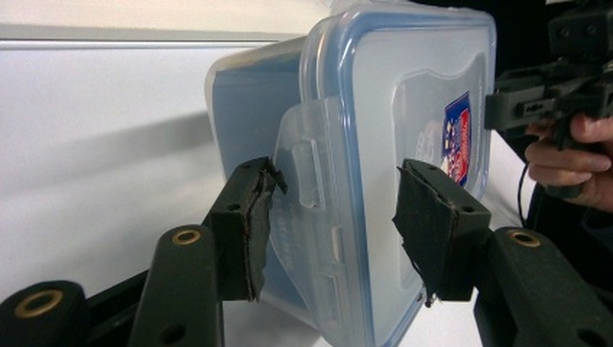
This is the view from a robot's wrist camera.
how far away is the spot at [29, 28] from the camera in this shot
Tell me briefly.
Maybe 157 mm.

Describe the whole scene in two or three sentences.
A translucent plastic container with a clip-on lid is held between the black jaws of a gripper, tilted above a white surface. The lid carries a small red and blue label. At the right, a hand is next to another black device against a dark background.

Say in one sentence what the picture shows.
The picture shows a black gripper with its jaws around a clear, lidded plastic container, with a hand and another black device at the right.

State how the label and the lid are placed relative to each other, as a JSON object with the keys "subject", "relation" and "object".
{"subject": "red and blue label", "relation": "on", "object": "container lid"}

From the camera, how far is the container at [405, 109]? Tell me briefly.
Roughly 130 mm.

